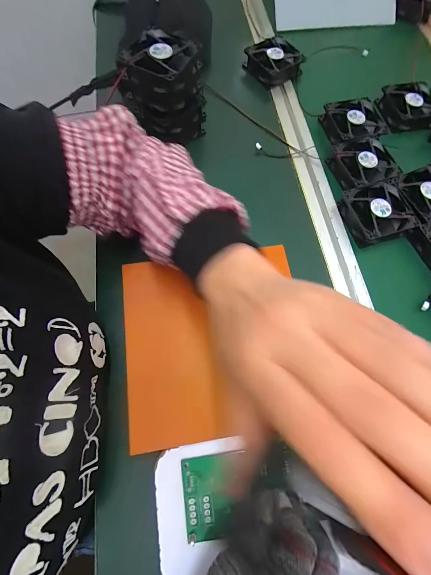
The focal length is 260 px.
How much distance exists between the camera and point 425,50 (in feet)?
1.85

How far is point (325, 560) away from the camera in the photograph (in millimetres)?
185

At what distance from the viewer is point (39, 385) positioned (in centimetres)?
19.6

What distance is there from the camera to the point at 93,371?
0.804 feet

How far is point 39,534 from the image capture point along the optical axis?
0.18 meters

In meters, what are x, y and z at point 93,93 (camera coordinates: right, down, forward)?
(-0.209, -0.331, 0.446)

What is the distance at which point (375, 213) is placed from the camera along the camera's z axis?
352 millimetres

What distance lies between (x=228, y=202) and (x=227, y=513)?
27.7 cm

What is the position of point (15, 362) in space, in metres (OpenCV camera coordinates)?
(-0.139, 0.053, 0.182)

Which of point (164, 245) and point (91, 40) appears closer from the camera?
point (164, 245)

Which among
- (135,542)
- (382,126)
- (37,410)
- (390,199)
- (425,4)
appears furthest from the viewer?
(425,4)

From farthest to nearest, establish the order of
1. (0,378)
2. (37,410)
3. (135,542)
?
(135,542)
(37,410)
(0,378)

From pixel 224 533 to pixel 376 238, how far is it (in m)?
0.37

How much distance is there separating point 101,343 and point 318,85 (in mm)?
722

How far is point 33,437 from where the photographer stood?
190 millimetres

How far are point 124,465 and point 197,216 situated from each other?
30.2cm

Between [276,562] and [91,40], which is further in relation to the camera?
[91,40]

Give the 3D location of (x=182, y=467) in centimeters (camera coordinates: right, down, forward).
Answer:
(-3.2, 17.4, 25.2)

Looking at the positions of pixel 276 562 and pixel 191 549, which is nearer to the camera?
pixel 276 562

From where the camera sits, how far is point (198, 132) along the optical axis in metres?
0.40

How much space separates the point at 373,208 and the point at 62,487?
0.45m

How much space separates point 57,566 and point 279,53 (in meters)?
0.71

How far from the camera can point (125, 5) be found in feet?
1.76
